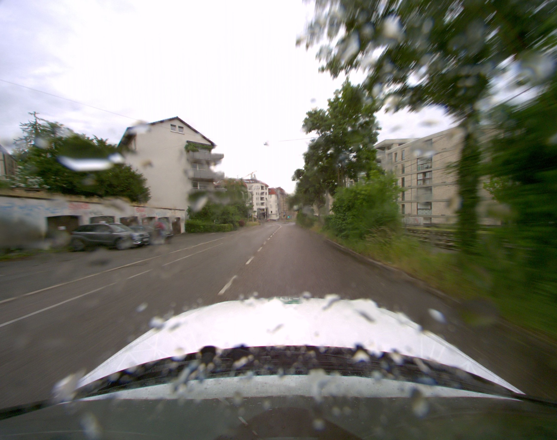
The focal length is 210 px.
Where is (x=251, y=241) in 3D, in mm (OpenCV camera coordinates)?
(-2276, 1672, 15514)

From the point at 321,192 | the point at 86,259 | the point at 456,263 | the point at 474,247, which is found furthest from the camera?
the point at 321,192

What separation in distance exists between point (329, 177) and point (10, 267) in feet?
58.4

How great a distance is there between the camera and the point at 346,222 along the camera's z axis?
11.0 meters

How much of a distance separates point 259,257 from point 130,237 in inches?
353

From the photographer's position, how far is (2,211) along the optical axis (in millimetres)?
10050

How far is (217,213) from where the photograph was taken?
99.9 ft

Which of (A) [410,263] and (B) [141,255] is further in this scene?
(B) [141,255]

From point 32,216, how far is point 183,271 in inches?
452

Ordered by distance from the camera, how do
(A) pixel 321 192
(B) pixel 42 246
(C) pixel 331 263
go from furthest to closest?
(A) pixel 321 192 → (B) pixel 42 246 → (C) pixel 331 263

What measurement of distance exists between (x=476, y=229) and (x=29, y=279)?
11859mm

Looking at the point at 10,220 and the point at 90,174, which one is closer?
the point at 10,220

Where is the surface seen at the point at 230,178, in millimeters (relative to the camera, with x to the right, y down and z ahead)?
(-16714, -12784, 67041)

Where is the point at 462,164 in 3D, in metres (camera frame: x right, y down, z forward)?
(3.90, -1.15, 4.52)

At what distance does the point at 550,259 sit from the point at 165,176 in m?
34.7

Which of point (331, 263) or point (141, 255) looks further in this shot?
point (141, 255)

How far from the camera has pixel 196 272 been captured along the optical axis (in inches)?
254

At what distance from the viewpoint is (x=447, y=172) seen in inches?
184

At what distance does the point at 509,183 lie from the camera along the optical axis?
3.02 m

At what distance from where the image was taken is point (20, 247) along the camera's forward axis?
10.6 m

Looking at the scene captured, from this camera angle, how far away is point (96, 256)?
32.8 ft

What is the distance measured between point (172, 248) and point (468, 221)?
14.0 m

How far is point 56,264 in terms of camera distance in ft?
27.3
